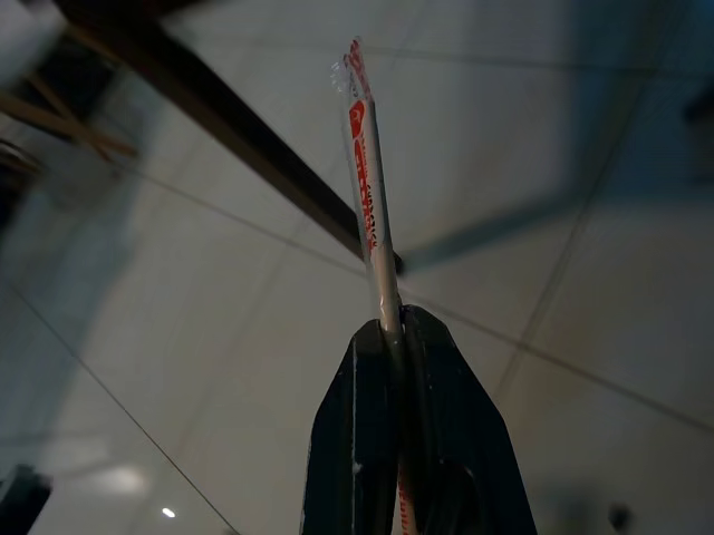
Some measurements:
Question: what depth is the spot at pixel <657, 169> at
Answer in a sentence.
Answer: Its depth is about 86.5 centimetres.

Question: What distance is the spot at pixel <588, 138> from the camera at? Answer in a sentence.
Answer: It's about 93.6 centimetres away.

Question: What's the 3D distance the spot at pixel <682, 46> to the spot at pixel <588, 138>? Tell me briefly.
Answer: Estimated: 26.6 centimetres.

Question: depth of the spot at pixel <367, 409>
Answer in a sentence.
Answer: It's roughly 7.2 centimetres from the lens.

